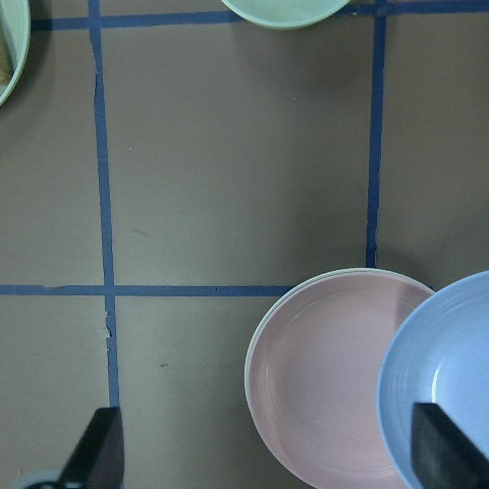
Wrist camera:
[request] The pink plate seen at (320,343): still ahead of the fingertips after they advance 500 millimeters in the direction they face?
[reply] no
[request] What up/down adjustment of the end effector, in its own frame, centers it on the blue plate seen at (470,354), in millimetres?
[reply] down: 48
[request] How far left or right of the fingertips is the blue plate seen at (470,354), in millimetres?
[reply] right: 173
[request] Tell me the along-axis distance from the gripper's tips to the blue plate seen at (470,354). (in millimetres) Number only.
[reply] 200
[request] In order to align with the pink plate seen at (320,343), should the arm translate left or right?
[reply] right
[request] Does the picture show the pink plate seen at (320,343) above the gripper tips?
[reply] yes
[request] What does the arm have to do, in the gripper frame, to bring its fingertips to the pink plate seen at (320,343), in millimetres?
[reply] right: 71 / down: 63 / forward: 269
